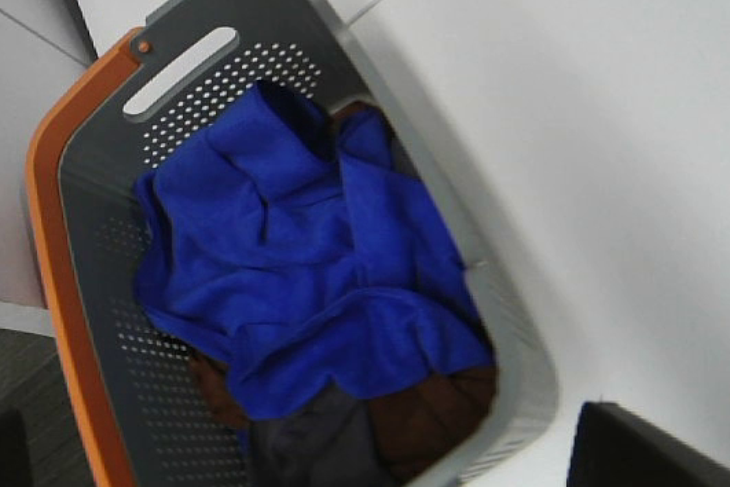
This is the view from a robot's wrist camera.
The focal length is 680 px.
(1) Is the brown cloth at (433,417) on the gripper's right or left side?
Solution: Right.
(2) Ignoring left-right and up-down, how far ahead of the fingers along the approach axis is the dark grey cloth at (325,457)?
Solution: Roughly 30.1 cm ahead of the tips.
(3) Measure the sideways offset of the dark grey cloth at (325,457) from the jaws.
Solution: Estimate: 2.2 cm to the right.
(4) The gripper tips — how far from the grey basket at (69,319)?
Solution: Something like 38.0 cm.
